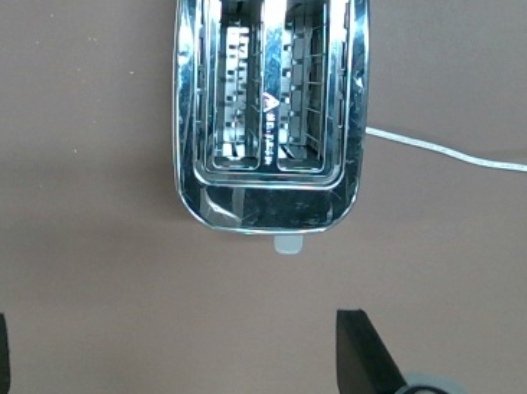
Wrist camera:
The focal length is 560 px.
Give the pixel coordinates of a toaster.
column 271, row 81
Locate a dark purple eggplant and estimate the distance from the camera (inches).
not in this picture
